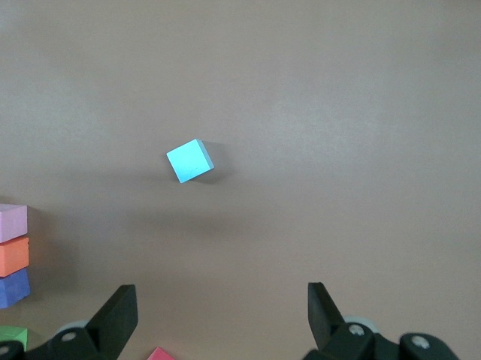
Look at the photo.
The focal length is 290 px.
Please check if the fingers are aligned to the blue block at x=189, y=159 within 1.7 inches. Yes or no?
No.
how far till the fingertips are even with the blue block at x=189, y=159
13.9 inches.
